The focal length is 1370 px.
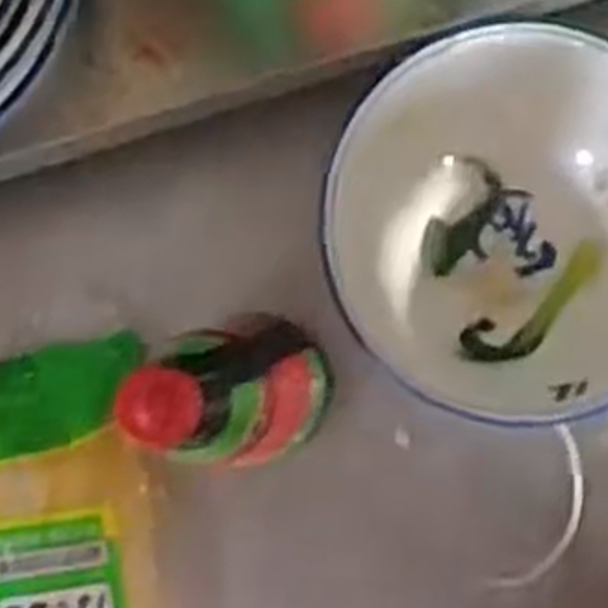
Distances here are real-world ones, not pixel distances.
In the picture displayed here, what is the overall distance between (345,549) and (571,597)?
116 millimetres

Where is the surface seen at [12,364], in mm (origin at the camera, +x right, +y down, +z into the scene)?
(-149, 30, 715)

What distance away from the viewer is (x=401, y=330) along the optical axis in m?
0.653

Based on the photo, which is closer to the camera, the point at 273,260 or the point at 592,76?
the point at 592,76

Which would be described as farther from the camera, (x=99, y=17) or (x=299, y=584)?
(x=299, y=584)

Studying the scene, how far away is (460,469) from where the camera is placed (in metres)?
0.688

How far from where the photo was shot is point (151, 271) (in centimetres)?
72.8

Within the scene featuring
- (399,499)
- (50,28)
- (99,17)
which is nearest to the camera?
(50,28)

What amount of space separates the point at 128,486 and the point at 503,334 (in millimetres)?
205

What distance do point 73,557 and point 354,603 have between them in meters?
0.143

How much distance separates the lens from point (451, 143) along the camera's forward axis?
0.690 m

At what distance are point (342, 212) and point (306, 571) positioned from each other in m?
0.193

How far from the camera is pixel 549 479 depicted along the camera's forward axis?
2.257ft

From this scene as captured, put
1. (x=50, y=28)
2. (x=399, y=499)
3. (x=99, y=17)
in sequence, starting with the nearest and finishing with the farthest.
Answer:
(x=50, y=28) → (x=99, y=17) → (x=399, y=499)

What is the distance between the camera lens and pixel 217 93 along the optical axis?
2.093 ft

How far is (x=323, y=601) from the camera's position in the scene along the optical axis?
70.8 cm

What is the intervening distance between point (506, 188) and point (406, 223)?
55mm

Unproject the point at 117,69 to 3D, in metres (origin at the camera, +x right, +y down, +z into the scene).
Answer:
(-0.087, -0.109, 0.636)

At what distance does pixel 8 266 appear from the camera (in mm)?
731

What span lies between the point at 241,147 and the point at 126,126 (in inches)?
3.57

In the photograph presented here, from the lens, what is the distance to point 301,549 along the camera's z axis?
707 millimetres

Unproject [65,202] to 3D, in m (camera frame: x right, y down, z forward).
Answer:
(-0.122, -0.052, 0.708)
